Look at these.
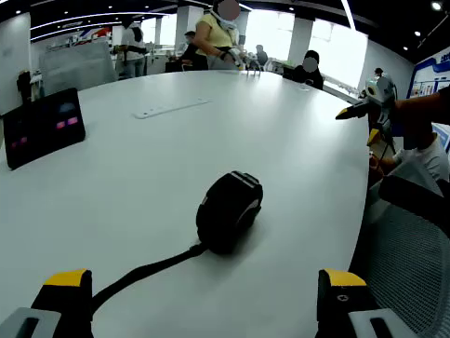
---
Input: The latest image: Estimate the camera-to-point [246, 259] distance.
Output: 230 mm.
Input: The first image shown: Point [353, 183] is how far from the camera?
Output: 423 mm.
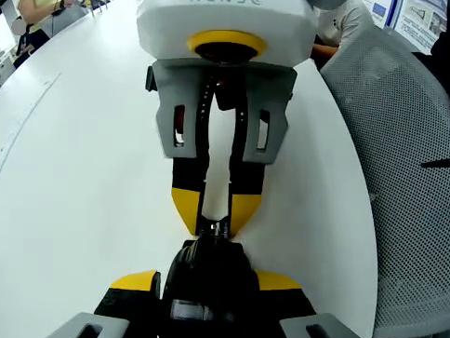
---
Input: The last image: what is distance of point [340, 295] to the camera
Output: 144 mm.
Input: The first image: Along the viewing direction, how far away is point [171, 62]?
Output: 3079 mm.
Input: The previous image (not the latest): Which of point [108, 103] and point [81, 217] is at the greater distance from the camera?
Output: Point [108, 103].
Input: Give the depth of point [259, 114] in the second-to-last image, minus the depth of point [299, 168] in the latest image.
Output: 475 mm.
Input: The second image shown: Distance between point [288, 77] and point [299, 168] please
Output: 125 mm.
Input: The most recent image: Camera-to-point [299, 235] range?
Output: 175 mm.
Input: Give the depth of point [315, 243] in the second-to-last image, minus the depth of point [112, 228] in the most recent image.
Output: 103 mm.
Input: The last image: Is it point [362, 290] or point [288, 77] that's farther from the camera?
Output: Point [362, 290].
